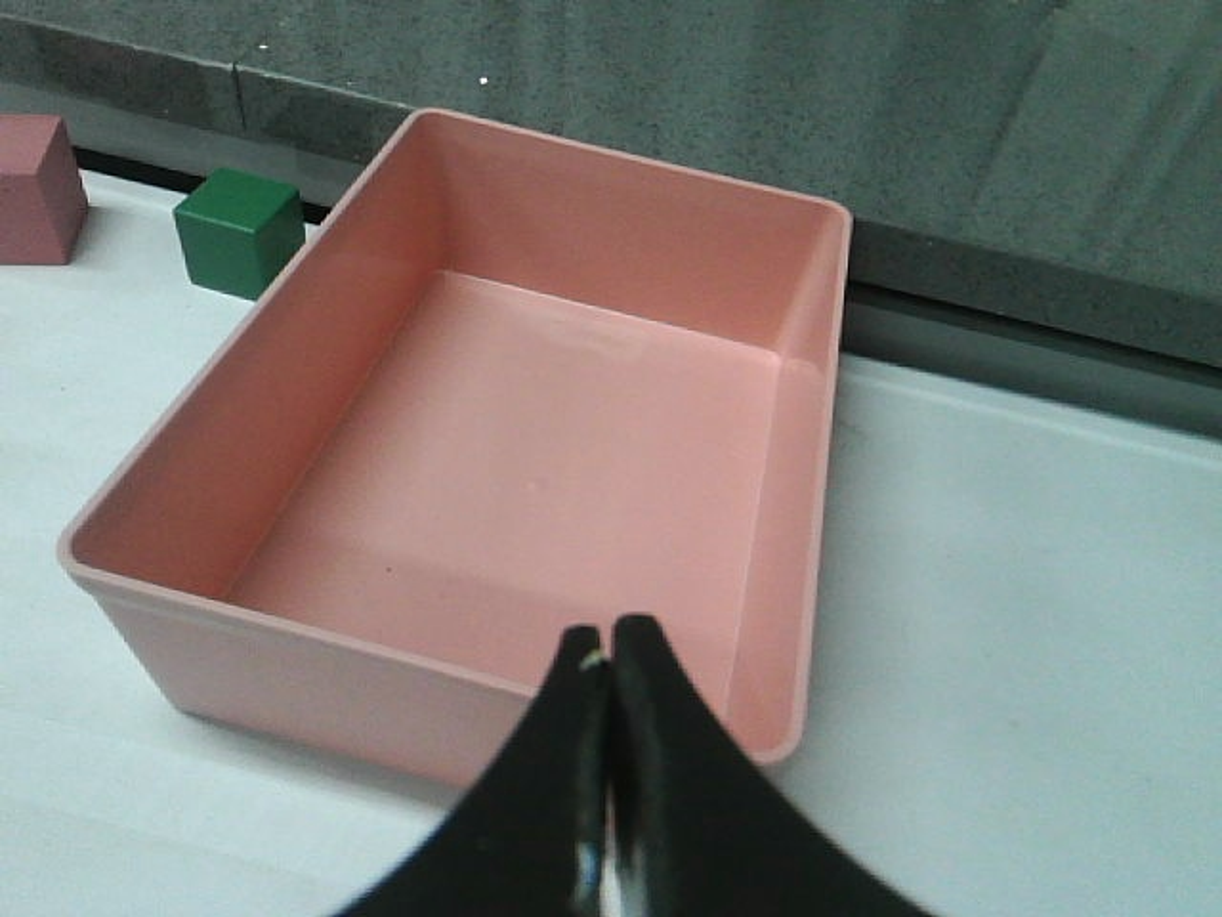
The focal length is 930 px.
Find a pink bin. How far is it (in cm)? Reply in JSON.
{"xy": [524, 405], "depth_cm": 49.1}
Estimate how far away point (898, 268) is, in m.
0.504
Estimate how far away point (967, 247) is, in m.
0.488
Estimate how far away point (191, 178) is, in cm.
57.9
